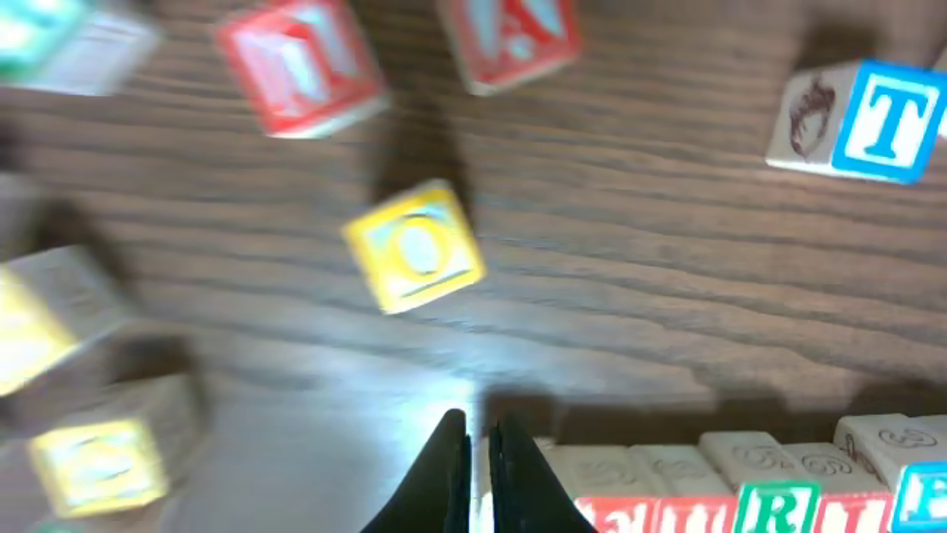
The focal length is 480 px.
- estimated 3D distance, the yellow-topped end cube at (x=96, y=464) to the yellow cube at (x=409, y=239): 12 cm
- width of the yellow cube at (x=409, y=239): 3 cm
- the yellow cube at (x=409, y=239) camera distance: 14 cm
